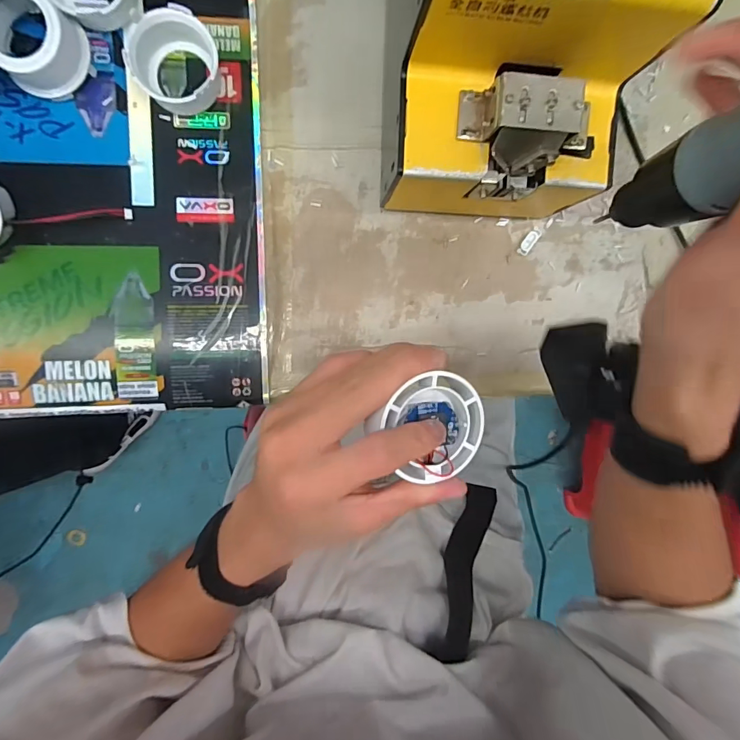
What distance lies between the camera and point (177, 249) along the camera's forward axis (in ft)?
0.986

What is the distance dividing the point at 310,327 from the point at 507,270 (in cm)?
15.4

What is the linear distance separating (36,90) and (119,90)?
0.048 m

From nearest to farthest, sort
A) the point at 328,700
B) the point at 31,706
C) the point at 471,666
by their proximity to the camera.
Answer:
1. the point at 31,706
2. the point at 328,700
3. the point at 471,666

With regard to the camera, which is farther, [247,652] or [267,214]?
[247,652]

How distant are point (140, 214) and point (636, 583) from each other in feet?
1.337

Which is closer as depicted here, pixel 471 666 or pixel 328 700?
pixel 328 700

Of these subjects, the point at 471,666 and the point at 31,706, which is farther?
the point at 471,666

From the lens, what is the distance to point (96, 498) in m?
0.988

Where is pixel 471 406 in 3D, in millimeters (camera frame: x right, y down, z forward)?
(49, 18, 212)

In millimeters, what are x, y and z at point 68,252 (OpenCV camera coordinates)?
(-200, -78, 291)

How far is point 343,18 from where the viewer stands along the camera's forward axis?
303 mm

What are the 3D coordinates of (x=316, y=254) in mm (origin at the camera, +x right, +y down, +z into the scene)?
(-38, -83, 313)

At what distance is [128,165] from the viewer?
0.294 meters

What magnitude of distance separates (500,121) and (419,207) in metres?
0.104

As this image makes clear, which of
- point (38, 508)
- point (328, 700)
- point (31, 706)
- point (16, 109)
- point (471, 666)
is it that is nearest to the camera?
point (31, 706)

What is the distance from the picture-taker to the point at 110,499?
3.271ft

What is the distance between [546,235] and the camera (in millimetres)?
332

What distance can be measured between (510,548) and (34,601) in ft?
3.775

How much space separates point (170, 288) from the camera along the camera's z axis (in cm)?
30.0

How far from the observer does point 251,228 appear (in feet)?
1.004

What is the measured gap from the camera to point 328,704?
0.323 metres

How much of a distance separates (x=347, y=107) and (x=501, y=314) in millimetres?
185
